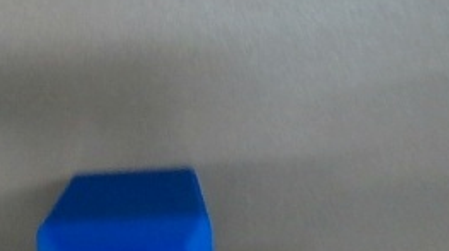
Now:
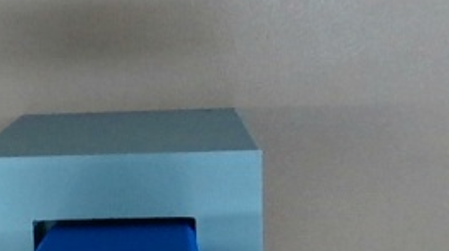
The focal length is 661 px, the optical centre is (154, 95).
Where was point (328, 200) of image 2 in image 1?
out of view
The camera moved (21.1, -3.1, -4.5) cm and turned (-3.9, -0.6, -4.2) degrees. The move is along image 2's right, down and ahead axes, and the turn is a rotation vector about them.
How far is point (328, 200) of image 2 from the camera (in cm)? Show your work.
Same point in image 1: out of view, so can't triangulate
Depth ≈ 28.1 cm
